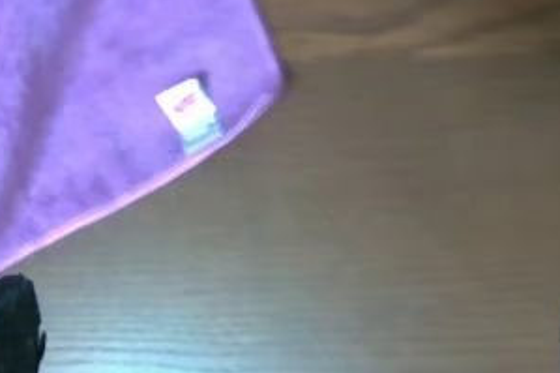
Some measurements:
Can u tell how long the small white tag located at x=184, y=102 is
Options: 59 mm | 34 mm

34 mm

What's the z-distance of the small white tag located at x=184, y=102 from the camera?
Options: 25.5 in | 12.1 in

12.1 in

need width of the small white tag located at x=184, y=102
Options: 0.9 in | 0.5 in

0.9 in

